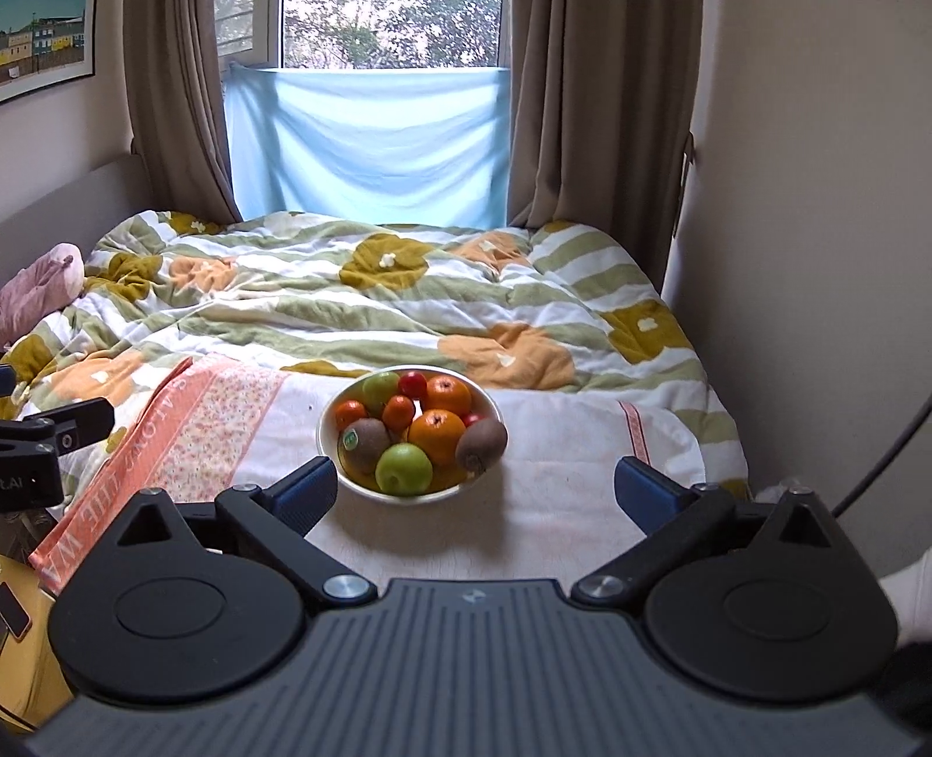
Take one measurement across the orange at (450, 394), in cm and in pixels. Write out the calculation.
Actual size: about 5.1 cm
Edges: (426, 390), (471, 399)
Size in the image = sqrt((471 - 426)^2 + (399 - 390)^2) = 46 px
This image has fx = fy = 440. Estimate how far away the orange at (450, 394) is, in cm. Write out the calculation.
Depth = focal length * actual size / size in the image = 440 * 5.1 / 46 = 48.8 cm
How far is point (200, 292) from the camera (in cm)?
103.9
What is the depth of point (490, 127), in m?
1.451
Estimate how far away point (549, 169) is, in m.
1.244
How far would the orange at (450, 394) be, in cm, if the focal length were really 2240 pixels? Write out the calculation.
Depth = focal length * actual size / size in the image = 2240 * 5.1 / 46 = 248.3 cm
